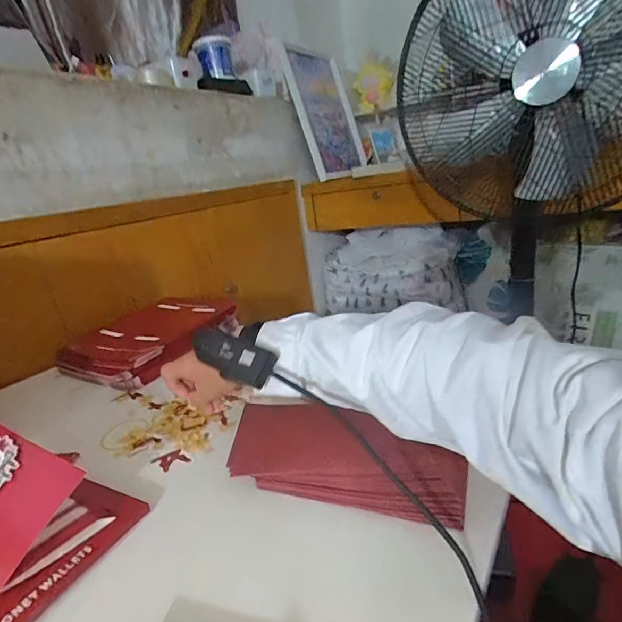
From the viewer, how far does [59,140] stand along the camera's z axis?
2.483ft

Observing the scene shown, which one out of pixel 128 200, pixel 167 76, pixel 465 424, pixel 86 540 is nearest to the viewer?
pixel 465 424

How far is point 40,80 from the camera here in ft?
2.340

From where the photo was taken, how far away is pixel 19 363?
28.42 inches

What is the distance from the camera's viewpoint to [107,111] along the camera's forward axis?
827mm

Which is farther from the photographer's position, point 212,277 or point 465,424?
point 212,277

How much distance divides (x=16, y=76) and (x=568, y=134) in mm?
951

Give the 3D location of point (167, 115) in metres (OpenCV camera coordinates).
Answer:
(-0.335, -0.458, 0.956)

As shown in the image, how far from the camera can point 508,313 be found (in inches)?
52.96

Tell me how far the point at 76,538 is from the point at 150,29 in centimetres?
177.4

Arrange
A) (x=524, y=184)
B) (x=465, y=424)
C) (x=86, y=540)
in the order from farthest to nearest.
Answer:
(x=524, y=184) > (x=86, y=540) > (x=465, y=424)

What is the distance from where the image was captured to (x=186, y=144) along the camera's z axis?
102.0cm

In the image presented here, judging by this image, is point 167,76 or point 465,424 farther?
point 167,76

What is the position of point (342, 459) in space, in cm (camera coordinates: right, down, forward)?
(2.7, 13.0, 35.8)

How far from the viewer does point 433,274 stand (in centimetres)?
134.9

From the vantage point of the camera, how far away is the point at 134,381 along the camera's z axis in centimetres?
60.0

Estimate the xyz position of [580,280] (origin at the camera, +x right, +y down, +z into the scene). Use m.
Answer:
(0.724, -0.081, 1.097)

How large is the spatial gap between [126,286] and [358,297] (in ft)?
2.714

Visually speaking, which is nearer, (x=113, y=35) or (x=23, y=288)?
(x=23, y=288)

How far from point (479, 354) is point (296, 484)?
20.3 cm

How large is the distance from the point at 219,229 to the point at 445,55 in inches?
26.47

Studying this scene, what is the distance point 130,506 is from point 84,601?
8.2 cm

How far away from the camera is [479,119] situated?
771 mm
